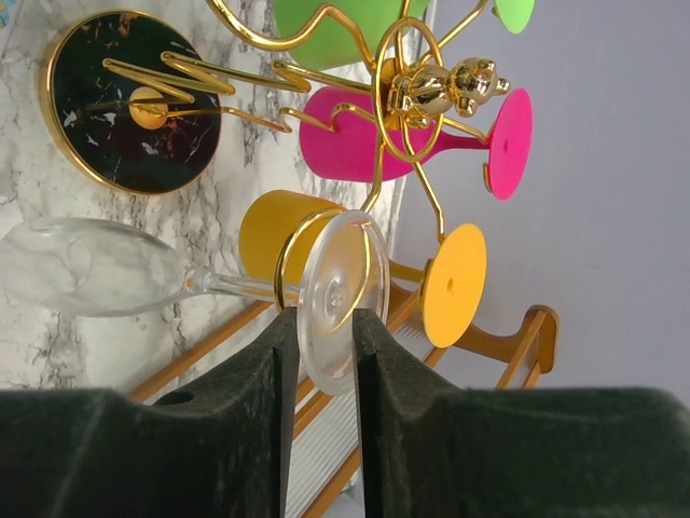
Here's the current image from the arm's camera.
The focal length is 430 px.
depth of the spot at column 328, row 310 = 16.4 centimetres.
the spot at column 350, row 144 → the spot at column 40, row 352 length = 31.6 centimetres.
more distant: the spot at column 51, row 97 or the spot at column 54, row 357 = The spot at column 54, row 357.
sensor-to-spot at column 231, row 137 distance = 47.0 centimetres.
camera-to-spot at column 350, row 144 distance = 33.2 centimetres.
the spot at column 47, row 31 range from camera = 32.4 centimetres.
